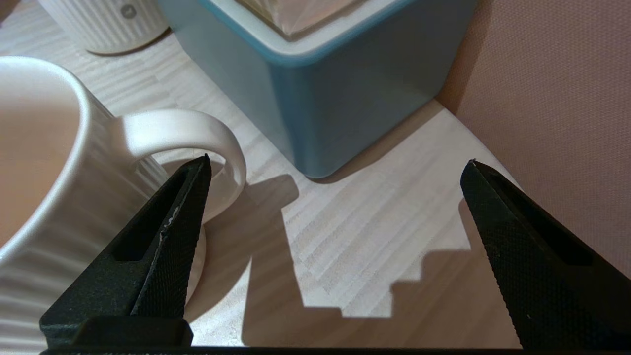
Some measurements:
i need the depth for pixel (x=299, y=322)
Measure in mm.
147
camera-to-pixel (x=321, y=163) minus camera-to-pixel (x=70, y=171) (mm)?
84
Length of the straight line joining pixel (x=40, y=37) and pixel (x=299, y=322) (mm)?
323
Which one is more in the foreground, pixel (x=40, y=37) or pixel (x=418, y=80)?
pixel (x=418, y=80)
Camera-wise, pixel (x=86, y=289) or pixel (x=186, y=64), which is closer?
pixel (x=86, y=289)
